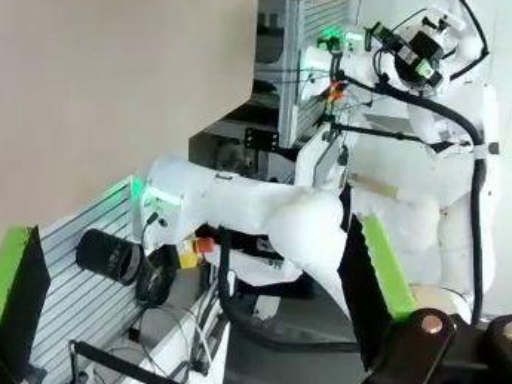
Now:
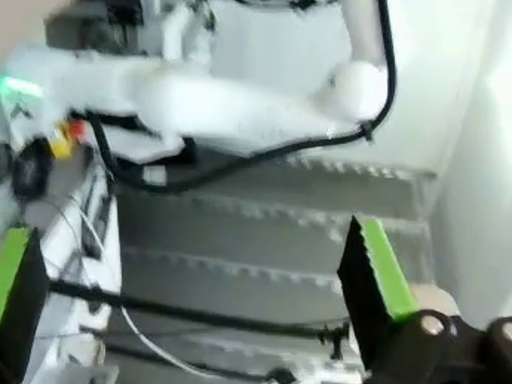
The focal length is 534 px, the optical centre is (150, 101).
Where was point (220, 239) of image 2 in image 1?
[322, 373]
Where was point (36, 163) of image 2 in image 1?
[162, 271]
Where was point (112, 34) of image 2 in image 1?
[243, 157]
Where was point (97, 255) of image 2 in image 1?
[204, 371]
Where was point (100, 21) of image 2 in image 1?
[234, 143]
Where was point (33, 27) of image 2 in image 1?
[183, 141]
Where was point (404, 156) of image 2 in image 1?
out of view
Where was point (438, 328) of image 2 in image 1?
on the gripper
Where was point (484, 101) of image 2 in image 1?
out of view
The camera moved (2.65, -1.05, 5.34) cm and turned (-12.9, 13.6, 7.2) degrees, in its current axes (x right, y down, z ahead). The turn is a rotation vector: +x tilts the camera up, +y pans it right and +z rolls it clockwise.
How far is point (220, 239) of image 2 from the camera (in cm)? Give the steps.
Match in image 1: (322, 373)
Lens distortion: too large to triangulate
Estimated depth ≈ 333.1 cm
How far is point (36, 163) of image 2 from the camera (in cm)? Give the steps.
Match in image 1: (162, 271)
Lens distortion: too large to triangulate
Estimated depth ≈ 112.0 cm
